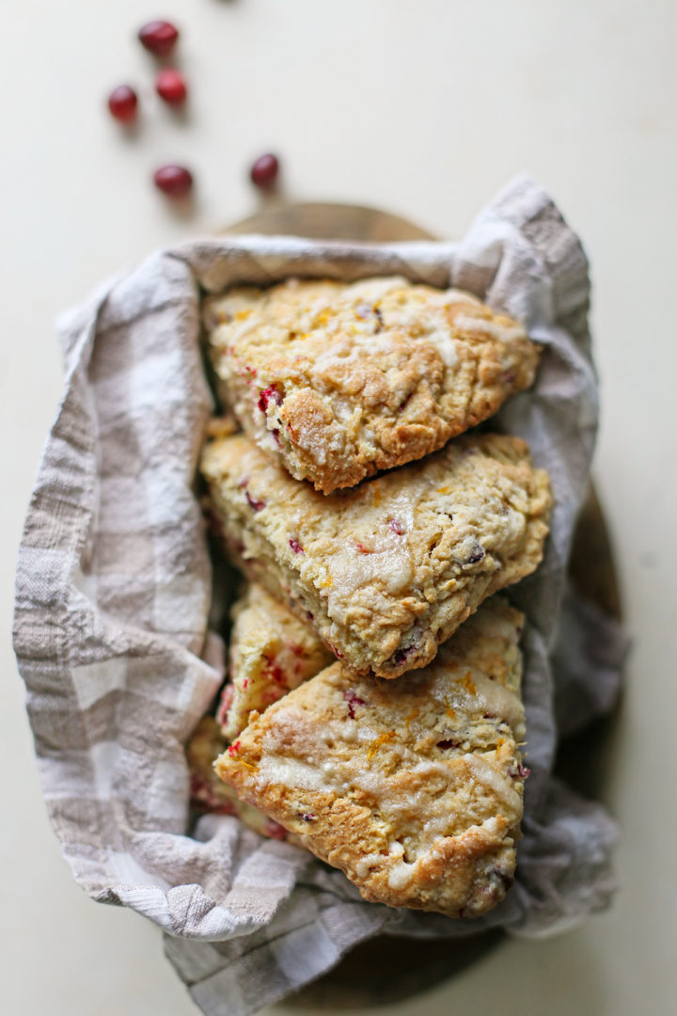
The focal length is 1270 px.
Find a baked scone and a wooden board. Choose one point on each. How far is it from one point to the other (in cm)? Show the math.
Baked scone: pixel (385, 542), depth ≈ 39.4 cm
Wooden board: pixel (588, 571), depth ≈ 52.4 cm
Difference across the image ≈ 9.0 cm
Depth difference = 52.4 - 39.4 = 13.0 cm
Straight-line distance = √(difference across the image² + depth difference²) = √(9.0² + 13.0²) = 15.8 cm
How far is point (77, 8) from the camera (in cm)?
53.8
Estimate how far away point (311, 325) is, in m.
0.426
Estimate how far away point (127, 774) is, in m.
0.439
